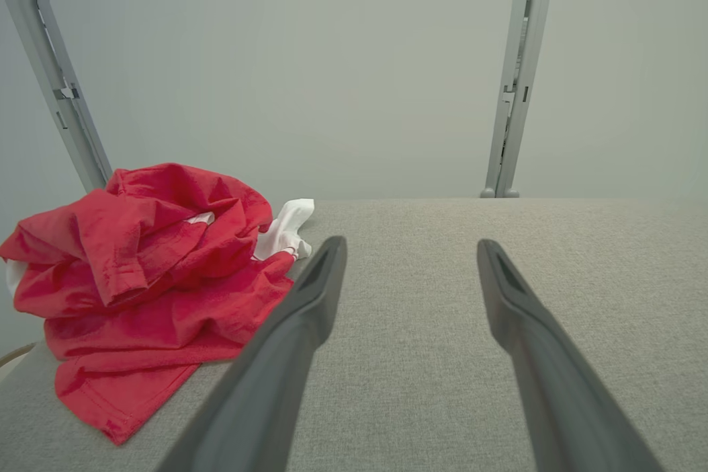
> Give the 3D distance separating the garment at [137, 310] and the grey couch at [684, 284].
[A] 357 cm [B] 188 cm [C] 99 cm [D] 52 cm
[D]
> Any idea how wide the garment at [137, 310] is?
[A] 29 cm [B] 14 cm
[B]
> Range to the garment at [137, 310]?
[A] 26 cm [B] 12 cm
[A]
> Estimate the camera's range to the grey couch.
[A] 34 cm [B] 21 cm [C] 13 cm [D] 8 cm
[A]
